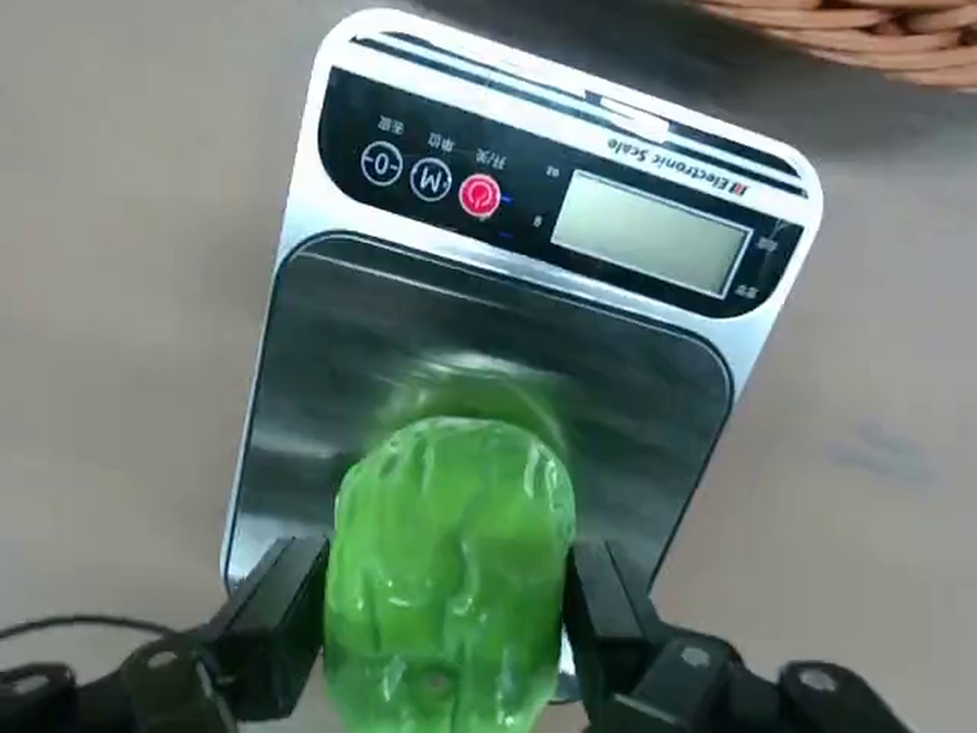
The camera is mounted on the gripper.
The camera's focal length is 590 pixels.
[request] Determine whether the display is wider than 0.3 in. Write 1 for yes and 0 for no.
[reply] 1
[request] The red-marked button: how wide? Give it in inches. Leave out the unit.
[reply] 0.5
[request] Give the 3D distance separating the display located at (652, 232) and the dark platform located at (611, 414). Give it in inches. Leave out the unit.
[reply] 2.2
[request] How much length does the display have? Give it in inches. Leave out the unit.
[reply] 2.1
